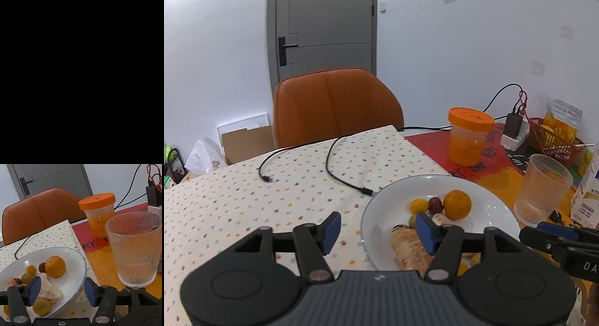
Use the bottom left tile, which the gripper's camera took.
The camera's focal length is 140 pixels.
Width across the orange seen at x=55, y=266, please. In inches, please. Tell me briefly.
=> Best guess: 1.6 inches.
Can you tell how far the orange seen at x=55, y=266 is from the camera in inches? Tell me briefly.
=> Its depth is about 10.2 inches.
